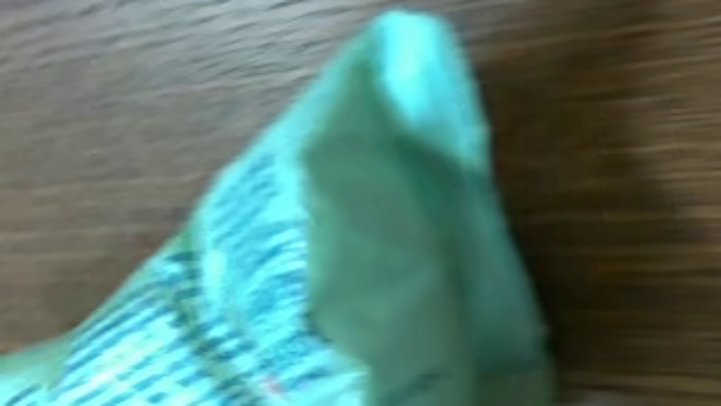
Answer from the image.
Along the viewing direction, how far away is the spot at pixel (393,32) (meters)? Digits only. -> 0.078
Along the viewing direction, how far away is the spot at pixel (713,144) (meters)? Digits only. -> 0.084
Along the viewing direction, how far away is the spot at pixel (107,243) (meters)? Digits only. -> 0.142
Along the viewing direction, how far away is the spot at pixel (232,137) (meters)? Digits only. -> 0.118
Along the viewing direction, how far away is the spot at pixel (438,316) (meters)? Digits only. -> 0.077
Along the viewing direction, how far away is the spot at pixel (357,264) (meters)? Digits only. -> 0.075
